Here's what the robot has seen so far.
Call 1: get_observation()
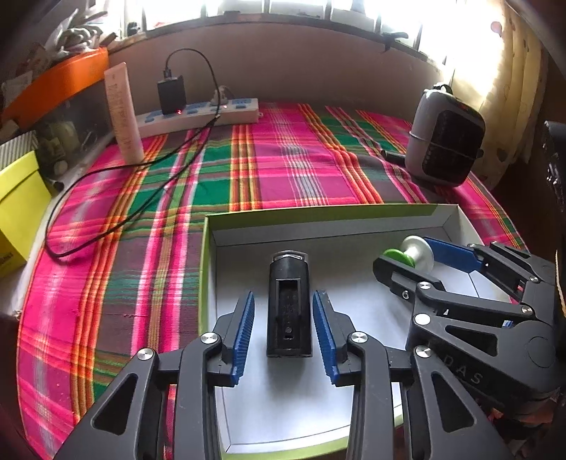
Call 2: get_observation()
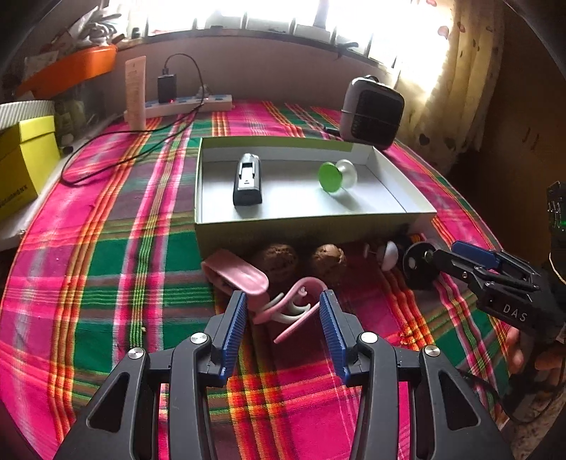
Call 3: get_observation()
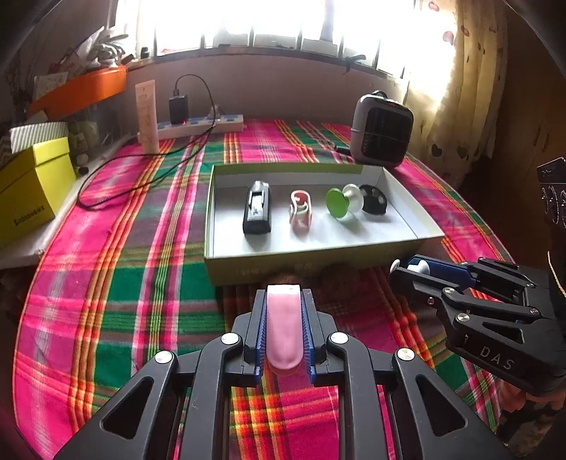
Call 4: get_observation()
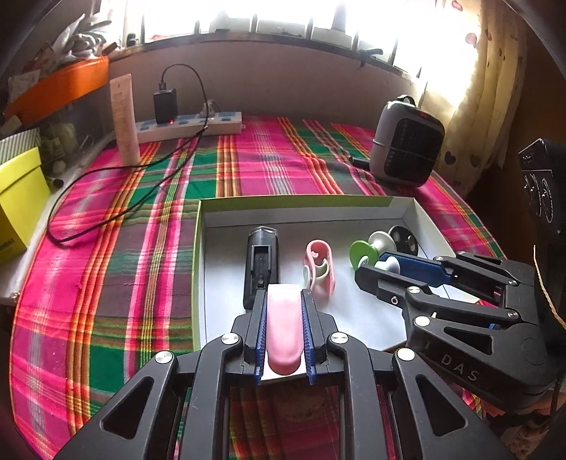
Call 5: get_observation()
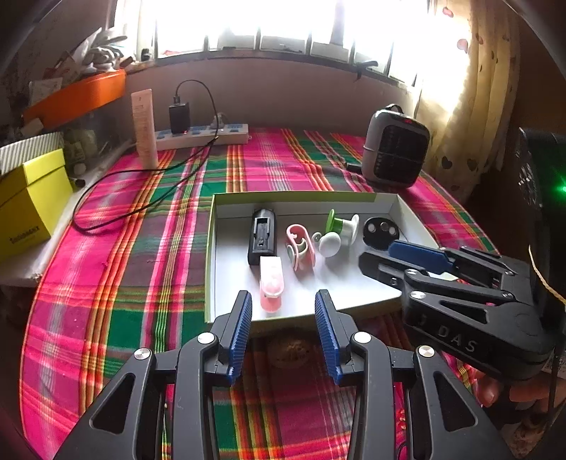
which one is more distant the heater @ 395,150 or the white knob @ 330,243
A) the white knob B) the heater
B
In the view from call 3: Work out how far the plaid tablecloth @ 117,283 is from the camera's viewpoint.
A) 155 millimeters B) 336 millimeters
A
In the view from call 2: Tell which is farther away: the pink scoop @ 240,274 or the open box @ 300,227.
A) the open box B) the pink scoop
A
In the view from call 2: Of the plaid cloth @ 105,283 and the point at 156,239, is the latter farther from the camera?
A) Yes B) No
A
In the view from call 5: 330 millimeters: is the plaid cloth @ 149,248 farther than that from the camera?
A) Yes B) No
B
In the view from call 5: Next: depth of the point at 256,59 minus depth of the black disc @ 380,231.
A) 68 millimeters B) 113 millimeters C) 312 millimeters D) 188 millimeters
D
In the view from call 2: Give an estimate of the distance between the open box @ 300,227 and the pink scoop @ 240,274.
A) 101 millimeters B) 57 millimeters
B
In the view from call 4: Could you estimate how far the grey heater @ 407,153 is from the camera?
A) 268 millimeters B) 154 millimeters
A
